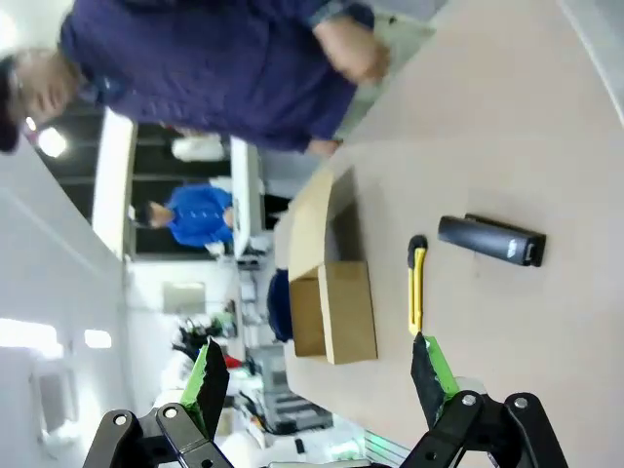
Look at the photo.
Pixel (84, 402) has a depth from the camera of 300.4 centimetres.
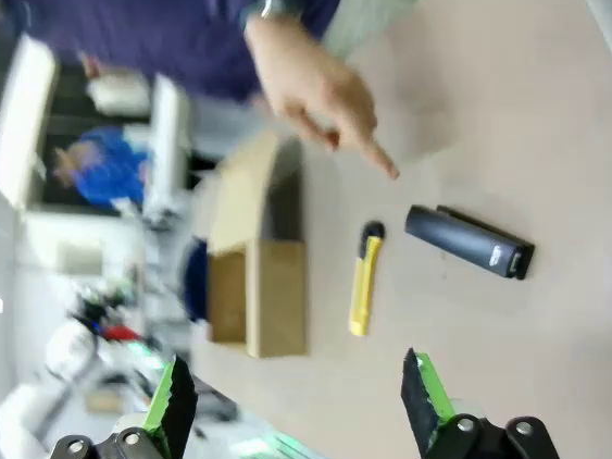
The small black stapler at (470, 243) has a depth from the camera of 32.2 centimetres.
